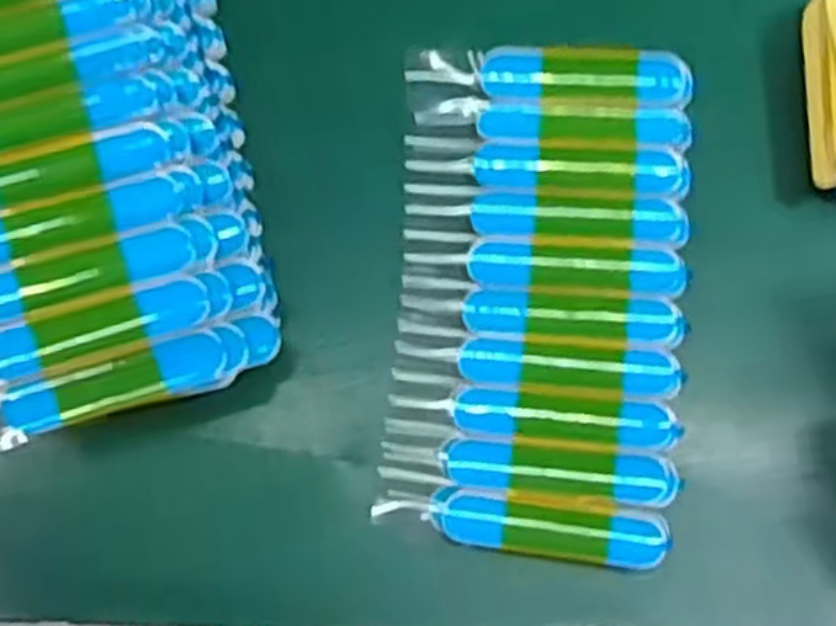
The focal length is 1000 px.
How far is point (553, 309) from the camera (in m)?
0.29
